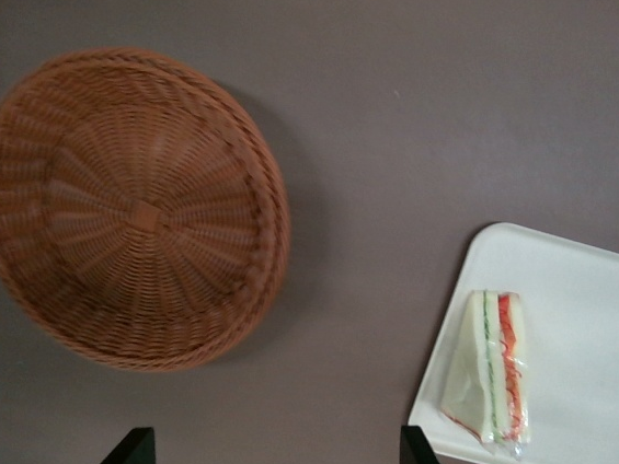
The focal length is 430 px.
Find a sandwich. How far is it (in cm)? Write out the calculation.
Pixel: (491, 370)
Opposite edges: (479, 290), (485, 446)
Apparent span = √((485 − 479)² + (446 − 290)²) = 156 px
Physical span ≈ 15.1 cm
Depth = focal length × physical span ÷ apparent span = 430 × 15.1 ÷ 156 = 41.6 cm
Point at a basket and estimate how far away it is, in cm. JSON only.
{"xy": [133, 206], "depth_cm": 41.9}
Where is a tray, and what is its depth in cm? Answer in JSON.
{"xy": [609, 370], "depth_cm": 45.2}
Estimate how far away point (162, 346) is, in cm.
42.5
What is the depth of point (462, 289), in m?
0.439
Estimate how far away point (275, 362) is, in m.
0.468
